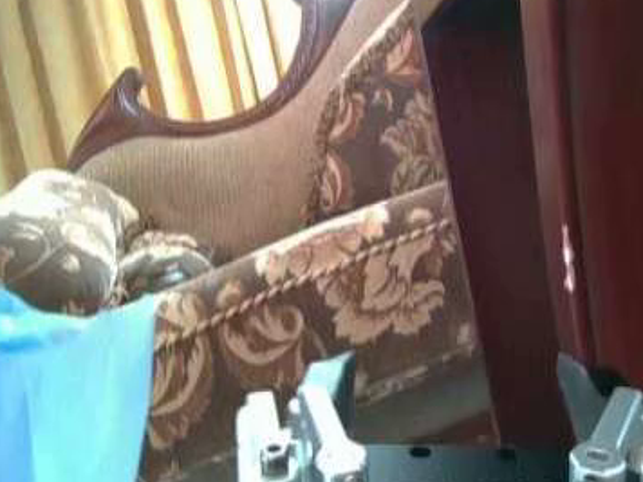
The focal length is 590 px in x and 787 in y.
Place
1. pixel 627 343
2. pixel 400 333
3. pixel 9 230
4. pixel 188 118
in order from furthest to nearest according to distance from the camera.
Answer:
pixel 188 118 > pixel 9 230 > pixel 400 333 > pixel 627 343

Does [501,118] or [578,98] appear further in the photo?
[501,118]

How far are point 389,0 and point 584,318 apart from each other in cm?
170.8

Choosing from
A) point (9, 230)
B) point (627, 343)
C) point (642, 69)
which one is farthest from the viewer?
point (9, 230)

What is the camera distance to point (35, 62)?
2567 mm

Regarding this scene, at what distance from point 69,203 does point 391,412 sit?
2.794ft

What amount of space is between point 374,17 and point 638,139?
1.701m

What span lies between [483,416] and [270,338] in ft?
1.320

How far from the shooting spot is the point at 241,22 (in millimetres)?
2453

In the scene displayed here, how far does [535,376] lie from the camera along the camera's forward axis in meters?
0.663

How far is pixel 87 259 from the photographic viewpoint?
1.281 metres

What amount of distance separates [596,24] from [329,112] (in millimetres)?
1361

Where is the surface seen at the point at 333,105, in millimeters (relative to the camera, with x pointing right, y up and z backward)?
(36, 277, -1602)

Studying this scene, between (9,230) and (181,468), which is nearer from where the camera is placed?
(181,468)

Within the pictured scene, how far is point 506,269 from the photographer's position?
0.652 metres

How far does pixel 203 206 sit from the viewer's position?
1826mm

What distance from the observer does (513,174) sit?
2.102 ft

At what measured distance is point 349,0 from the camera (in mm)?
1951

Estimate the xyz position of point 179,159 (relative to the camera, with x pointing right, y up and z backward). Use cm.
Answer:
(-42.5, 19.1, -189.0)

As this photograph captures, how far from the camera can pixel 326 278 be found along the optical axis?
3.195ft

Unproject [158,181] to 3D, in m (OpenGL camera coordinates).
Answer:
(-0.481, 0.139, -1.866)

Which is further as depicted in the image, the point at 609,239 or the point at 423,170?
the point at 423,170

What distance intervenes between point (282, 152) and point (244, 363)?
3.100ft
